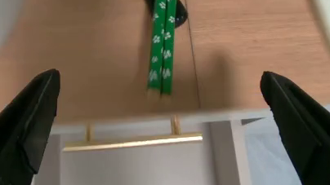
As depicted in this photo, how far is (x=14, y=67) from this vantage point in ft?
0.568

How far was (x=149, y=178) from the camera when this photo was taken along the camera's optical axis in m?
0.562

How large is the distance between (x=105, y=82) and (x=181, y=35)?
0.063m

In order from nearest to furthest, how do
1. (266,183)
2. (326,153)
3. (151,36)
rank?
1. (326,153)
2. (151,36)
3. (266,183)

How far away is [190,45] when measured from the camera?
190 millimetres

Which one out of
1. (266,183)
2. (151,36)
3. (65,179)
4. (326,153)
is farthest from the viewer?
(266,183)

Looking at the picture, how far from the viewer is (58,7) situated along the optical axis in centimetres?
18.6

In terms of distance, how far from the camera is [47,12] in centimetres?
18.5

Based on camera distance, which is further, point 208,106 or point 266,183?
point 266,183

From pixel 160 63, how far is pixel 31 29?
96 mm

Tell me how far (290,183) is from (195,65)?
2.785 feet

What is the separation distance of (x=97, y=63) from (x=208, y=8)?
91mm

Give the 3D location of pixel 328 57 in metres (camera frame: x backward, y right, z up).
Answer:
(-0.200, 0.116, 0.025)

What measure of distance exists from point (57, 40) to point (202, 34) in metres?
0.103

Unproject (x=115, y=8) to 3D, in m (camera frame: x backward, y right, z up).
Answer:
(-0.191, -0.036, 0.062)

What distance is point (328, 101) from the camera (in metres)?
0.194

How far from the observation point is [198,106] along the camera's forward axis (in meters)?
0.183

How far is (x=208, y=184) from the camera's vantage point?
57.0cm

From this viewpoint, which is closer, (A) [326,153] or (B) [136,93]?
(A) [326,153]

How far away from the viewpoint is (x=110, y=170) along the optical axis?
556 millimetres

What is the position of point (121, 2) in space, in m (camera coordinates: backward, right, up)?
(-0.192, -0.032, 0.066)

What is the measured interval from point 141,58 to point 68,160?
0.429 meters

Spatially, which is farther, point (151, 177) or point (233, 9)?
point (151, 177)
